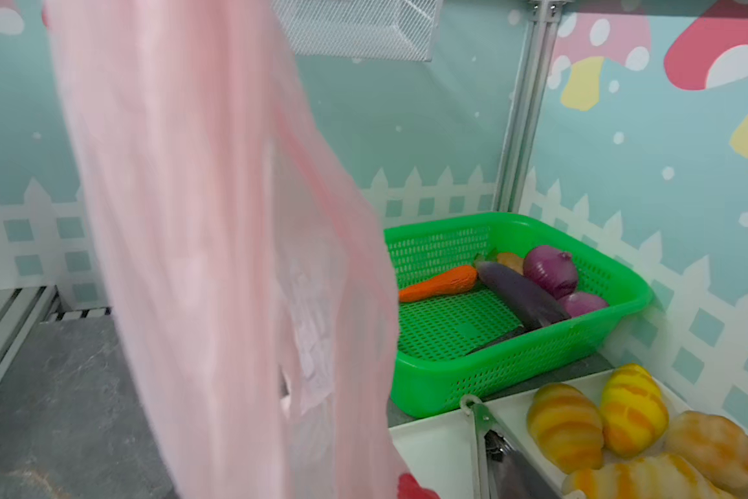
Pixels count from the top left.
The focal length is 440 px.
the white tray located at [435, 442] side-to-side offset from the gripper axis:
Right: 73 mm
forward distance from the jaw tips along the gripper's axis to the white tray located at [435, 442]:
226 mm
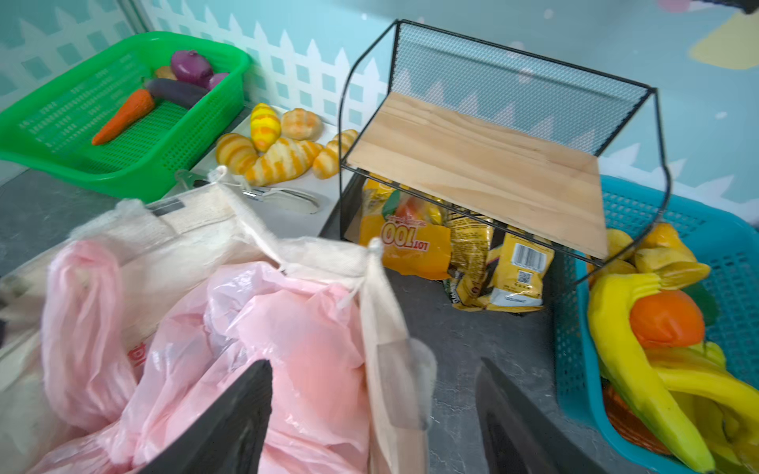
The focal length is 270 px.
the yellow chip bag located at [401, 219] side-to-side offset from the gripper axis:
Right: 43 mm
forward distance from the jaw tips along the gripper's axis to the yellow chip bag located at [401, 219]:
268 mm
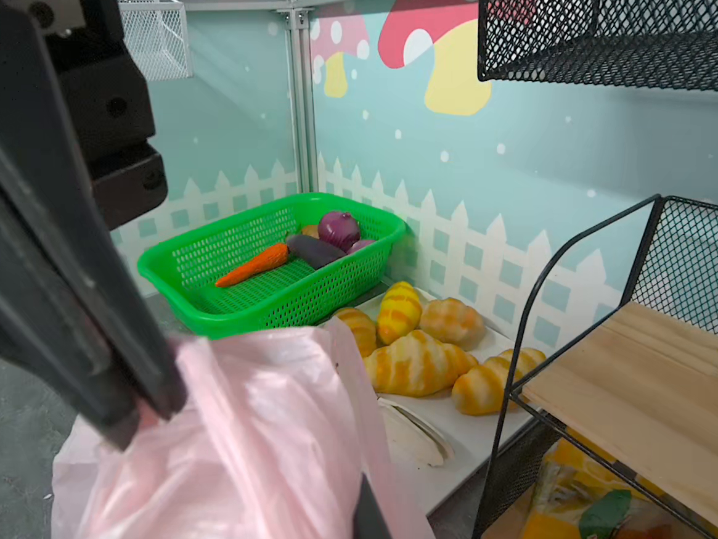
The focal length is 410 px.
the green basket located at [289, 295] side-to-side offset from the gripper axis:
Left: 41 mm
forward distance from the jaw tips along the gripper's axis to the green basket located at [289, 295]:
384 mm
